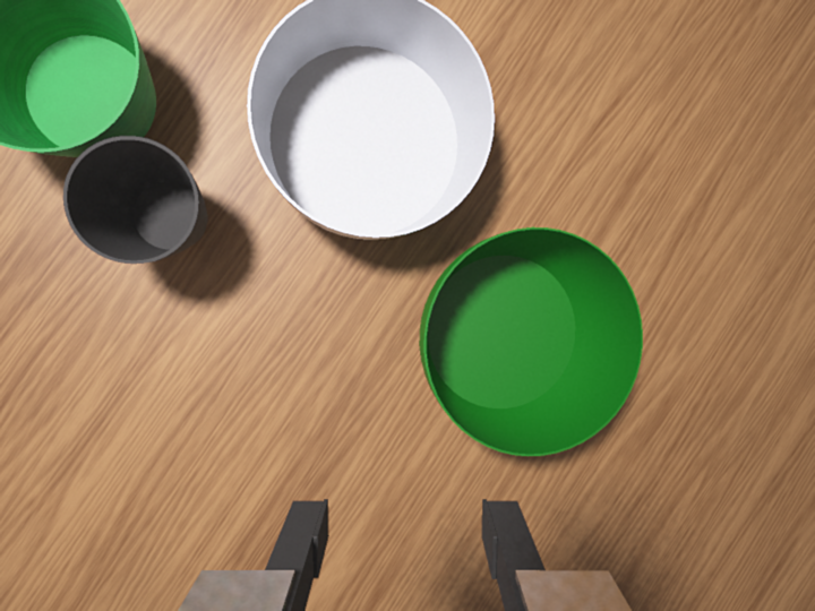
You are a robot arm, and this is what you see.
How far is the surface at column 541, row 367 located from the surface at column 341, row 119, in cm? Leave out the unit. 21.1
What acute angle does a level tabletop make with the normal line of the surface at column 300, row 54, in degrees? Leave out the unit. 7
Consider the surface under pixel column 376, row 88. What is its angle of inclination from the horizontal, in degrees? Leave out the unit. 0
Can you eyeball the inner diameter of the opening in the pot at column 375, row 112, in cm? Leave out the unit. 12.8
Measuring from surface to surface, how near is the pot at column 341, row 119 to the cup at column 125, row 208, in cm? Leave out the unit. 3.4
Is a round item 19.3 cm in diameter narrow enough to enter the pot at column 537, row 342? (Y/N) N.
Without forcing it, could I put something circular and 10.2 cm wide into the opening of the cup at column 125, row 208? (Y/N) N.
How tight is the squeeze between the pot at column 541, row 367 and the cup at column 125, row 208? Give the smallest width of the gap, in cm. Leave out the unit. 12.8
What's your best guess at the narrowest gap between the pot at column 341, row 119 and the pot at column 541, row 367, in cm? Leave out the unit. 2.4
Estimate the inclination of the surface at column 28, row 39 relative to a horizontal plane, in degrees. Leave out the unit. 80
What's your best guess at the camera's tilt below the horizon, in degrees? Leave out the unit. 81
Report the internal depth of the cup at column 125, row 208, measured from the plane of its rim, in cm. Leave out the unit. 6.4
